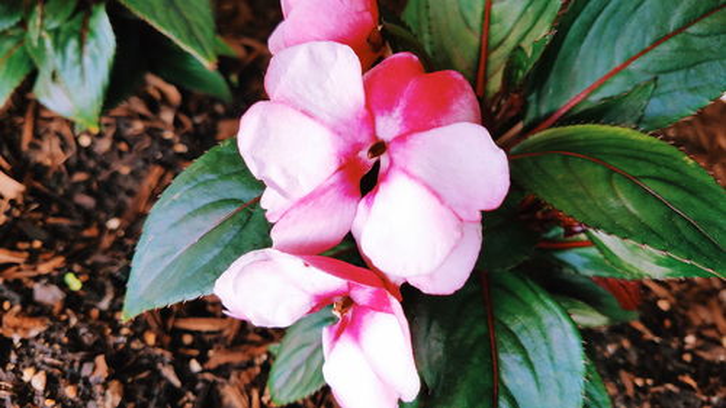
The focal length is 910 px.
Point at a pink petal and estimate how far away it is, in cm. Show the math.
Location: (275, 288)
Edges: (214, 289), (346, 288)
Size in pixels = sqrt((346 - 214)^2 + (289 - 288)^2) = 132 px
Actual size: about 3.1 cm
Depth = focal length * actual size / size in pixels = 910 * 3.1 / 132 = 21.4 cm
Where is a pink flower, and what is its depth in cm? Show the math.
Location: (363, 135)
Edges: (267, 92), (479, 228)
Size in pixels = sqrt((479 - 267)^2 + (228 - 92)^2) = 252 px
Actual size: about 5.6 cm
Depth = focal length * actual size / size in pixels = 910 * 5.6 / 252 = 20.2 cm
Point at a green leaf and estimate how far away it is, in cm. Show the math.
Location: (196, 231)
Edges: (127, 318), (246, 167)
Size in pixels = sqrt((246 - 127)^2 + (318 - 167)^2) = 192 px
Actual size: about 5.4 cm
Depth = focal length * actual size / size in pixels = 910 * 5.4 / 192 = 25.6 cm
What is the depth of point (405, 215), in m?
0.20
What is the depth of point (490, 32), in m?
0.28
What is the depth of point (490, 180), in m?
0.20
